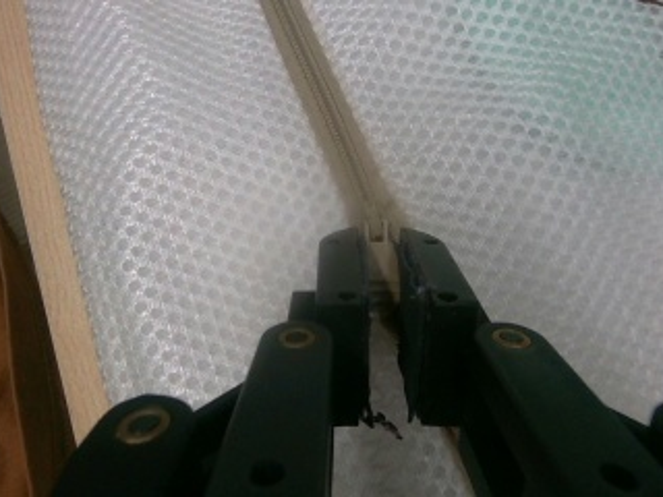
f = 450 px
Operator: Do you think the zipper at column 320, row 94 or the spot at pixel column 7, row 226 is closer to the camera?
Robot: The zipper at column 320, row 94 is nearer.
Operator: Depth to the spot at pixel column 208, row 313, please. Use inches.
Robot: Close to 4.2 in.
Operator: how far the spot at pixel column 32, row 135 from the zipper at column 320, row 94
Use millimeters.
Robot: My estimate is 94 mm.
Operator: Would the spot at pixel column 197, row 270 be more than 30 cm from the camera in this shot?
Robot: no
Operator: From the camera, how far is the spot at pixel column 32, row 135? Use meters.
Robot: Its depth is about 0.142 m.
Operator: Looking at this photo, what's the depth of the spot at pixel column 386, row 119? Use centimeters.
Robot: The spot at pixel column 386, row 119 sits about 12.1 cm away.
